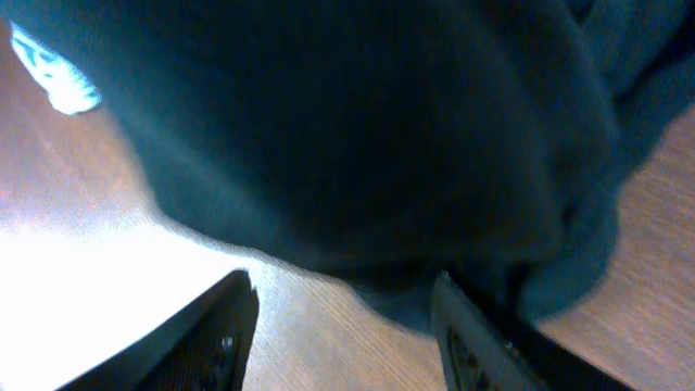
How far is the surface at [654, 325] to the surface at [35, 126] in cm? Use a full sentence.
Measured in 3D, the distance from the surface at [654, 325] to the surface at [35, 126] is 53 cm.
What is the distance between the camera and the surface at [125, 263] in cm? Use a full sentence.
The surface at [125, 263] is at a depth of 27 cm.
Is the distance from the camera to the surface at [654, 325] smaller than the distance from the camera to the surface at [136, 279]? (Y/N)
Y
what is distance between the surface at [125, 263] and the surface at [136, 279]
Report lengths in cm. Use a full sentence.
The real-world distance between the surface at [125, 263] and the surface at [136, 279] is approximately 2 cm.
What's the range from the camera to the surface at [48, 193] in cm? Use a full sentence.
Relative to the camera, the surface at [48, 193] sits at a depth of 34 cm.
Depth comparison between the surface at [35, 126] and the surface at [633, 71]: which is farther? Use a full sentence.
In terms of distance to the camera, between the surface at [35, 126] and the surface at [633, 71] the larger belongs to the surface at [35, 126].
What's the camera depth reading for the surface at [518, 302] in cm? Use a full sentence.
From the lens, the surface at [518, 302] is about 14 cm away.
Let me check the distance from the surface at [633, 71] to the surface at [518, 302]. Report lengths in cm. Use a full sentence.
The surface at [633, 71] and the surface at [518, 302] sit about 10 cm from each other.
